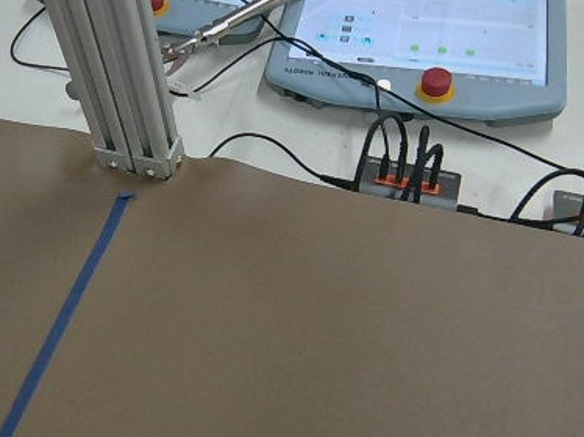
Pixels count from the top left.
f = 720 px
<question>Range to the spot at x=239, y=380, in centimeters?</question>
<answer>48.2 centimeters.</answer>
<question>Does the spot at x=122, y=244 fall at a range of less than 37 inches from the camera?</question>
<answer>Yes.</answer>
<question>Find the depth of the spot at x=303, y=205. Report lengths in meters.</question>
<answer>0.564 meters.</answer>
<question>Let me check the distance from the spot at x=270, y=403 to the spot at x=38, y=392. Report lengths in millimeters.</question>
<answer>158 millimeters.</answer>
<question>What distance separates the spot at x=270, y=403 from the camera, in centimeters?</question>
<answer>47.3 centimeters.</answer>
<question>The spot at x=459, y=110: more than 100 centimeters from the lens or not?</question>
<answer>No.</answer>
